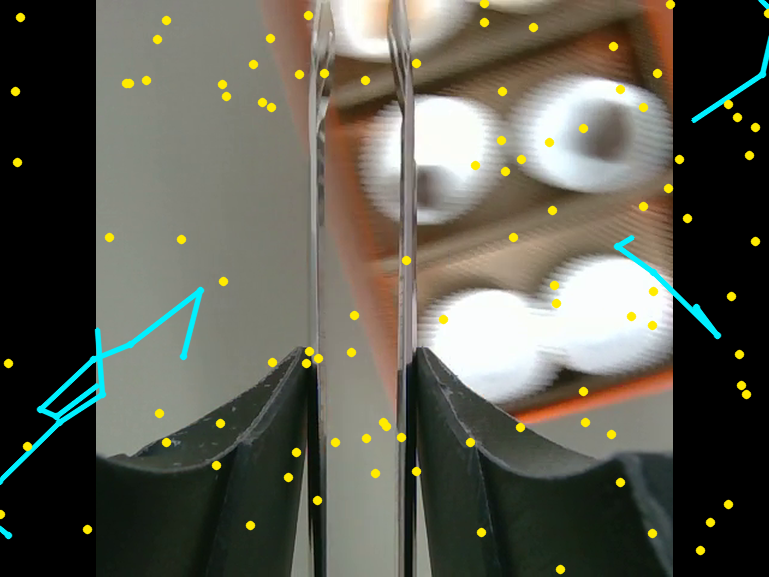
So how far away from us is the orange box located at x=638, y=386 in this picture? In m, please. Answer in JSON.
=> {"estimate_m": 0.268}
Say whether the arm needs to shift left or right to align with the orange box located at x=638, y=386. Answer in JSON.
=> {"estimate": "right"}
